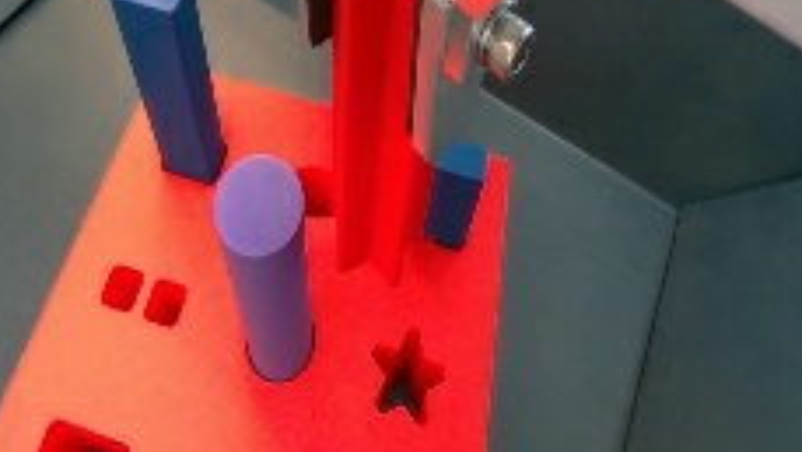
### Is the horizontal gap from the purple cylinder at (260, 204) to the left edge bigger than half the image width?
no

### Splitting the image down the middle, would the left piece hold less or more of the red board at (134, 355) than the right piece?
more

